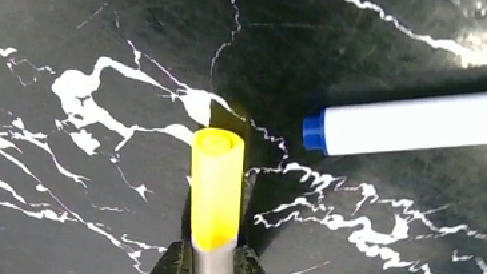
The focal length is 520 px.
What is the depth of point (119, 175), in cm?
14.1
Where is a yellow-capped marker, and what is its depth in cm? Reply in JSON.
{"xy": [216, 147], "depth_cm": 11.8}
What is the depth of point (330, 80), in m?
0.110
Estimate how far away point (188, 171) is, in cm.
13.5
